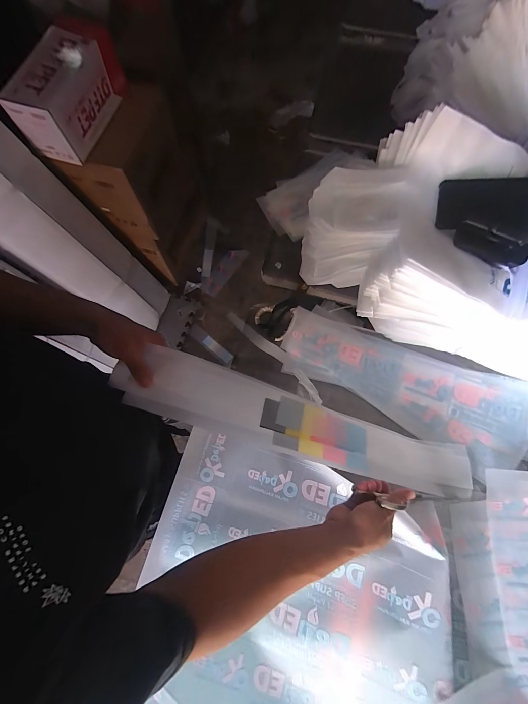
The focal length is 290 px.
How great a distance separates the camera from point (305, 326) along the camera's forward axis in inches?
23.96

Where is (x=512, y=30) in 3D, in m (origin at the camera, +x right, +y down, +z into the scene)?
(0.439, -0.565, 0.524)

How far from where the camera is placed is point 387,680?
39.2 centimetres

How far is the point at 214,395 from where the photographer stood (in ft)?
1.36

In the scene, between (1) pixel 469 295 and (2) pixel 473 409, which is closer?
(1) pixel 469 295

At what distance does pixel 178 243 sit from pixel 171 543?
1419 mm

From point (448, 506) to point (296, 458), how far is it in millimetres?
274

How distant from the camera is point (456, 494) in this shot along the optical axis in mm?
489

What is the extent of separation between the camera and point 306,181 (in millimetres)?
715

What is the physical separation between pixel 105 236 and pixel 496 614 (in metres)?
1.43

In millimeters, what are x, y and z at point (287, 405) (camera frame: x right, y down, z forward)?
(38, 87, 453)

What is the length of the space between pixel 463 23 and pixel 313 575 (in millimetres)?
1066

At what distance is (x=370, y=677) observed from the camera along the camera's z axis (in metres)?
0.40

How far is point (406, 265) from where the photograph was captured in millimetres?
384

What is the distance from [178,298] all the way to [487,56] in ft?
4.41

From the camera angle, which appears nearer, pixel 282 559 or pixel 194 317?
pixel 282 559

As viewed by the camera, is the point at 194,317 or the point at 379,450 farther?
the point at 194,317

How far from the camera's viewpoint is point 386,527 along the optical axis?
0.37 metres

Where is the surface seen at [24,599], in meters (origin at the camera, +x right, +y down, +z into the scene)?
(-0.224, 0.233, 0.260)

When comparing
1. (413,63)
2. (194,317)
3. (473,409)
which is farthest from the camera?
(194,317)

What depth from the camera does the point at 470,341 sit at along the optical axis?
1.664 feet

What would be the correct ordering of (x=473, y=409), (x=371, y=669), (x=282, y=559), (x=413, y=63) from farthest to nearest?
1. (x=413, y=63)
2. (x=473, y=409)
3. (x=371, y=669)
4. (x=282, y=559)

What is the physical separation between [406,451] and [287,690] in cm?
42.2
